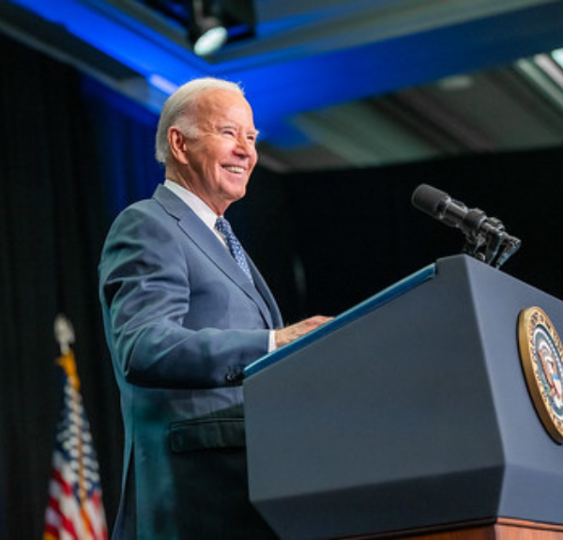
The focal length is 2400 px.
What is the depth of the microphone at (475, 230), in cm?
393.8
